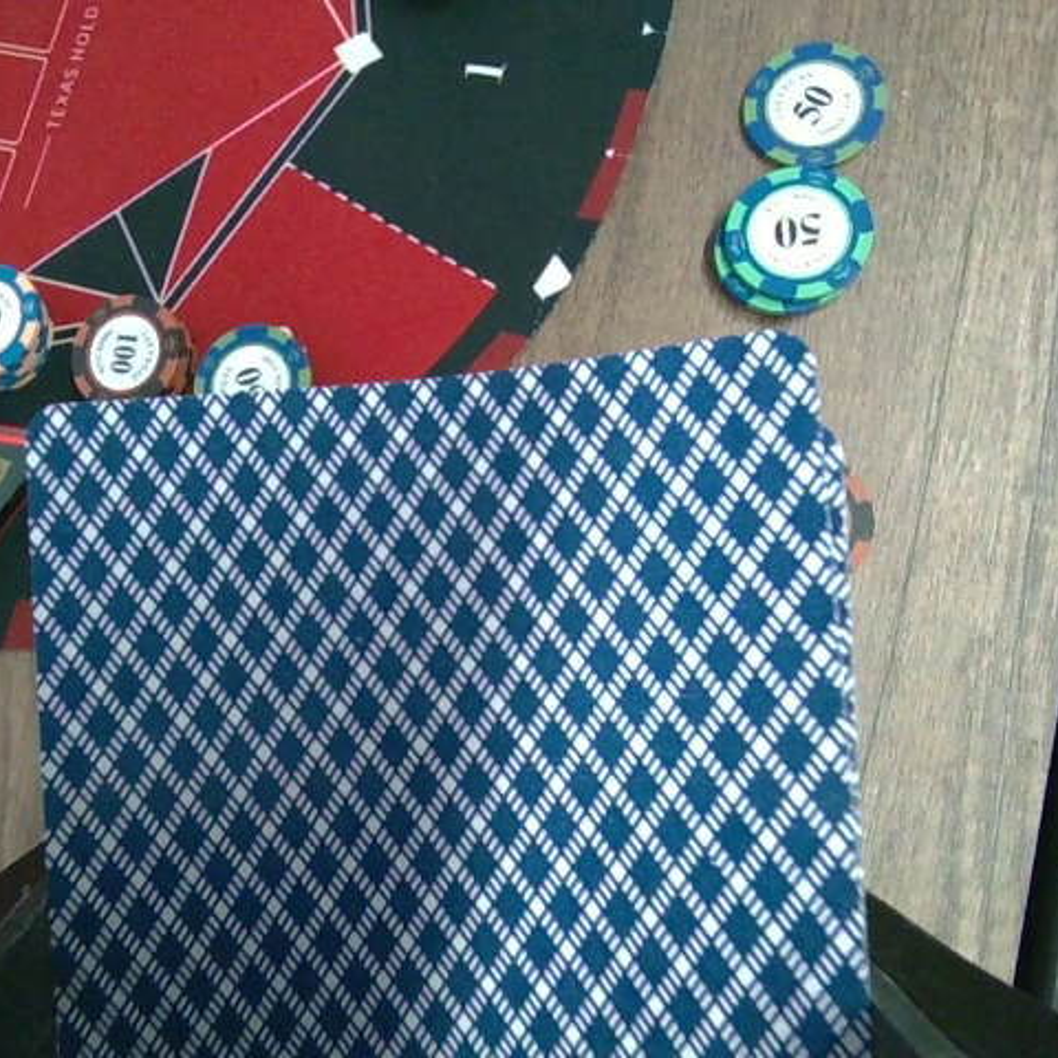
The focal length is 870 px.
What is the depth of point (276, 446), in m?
0.066
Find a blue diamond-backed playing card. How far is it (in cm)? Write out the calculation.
Location: (444, 684)
Opposite edges: (42, 731), (852, 692)
Apparent size = sqrt((852 - 42)^2 + (731 - 692)^2) = 811 px
True size ≈ 6.0 cm
Distance = focal length * true size / apparent size = 870 * 6.0 / 811 = 6.4 cm
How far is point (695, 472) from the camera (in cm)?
6.1
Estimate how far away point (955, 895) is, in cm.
22.7
